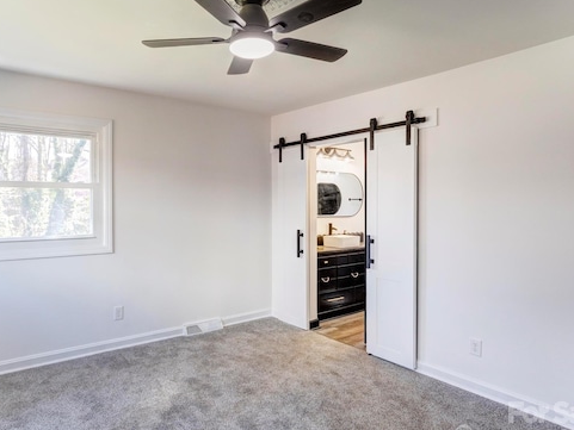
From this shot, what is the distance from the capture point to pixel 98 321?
3371 millimetres

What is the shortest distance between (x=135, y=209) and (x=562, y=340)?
11.5ft

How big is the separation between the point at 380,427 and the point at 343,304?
246 centimetres

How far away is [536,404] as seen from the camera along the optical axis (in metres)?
2.70

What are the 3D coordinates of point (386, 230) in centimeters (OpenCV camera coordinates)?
(88, 14, 352)

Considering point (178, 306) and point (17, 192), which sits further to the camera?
point (178, 306)

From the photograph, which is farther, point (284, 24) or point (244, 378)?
point (244, 378)

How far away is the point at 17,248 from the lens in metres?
2.94

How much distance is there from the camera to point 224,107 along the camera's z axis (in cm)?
420

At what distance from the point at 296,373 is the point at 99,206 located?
2.31 metres

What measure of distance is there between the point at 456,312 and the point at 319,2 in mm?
2523

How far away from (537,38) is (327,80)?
1446 mm

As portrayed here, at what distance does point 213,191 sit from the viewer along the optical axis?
4161 mm

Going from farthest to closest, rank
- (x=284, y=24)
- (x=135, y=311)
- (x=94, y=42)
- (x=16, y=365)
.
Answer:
1. (x=135, y=311)
2. (x=16, y=365)
3. (x=94, y=42)
4. (x=284, y=24)

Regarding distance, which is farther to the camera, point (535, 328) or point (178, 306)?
point (178, 306)

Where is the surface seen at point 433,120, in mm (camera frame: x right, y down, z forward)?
(1178, -767, 3223)

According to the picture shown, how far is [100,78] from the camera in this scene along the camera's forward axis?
3.11 metres

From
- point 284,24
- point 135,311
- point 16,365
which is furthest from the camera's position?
point 135,311

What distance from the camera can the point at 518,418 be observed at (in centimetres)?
262

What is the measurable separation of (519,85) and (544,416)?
223 centimetres

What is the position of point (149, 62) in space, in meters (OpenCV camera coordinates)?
(-1.05, -1.16, 2.79)

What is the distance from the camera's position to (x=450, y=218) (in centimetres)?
314

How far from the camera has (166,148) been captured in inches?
149
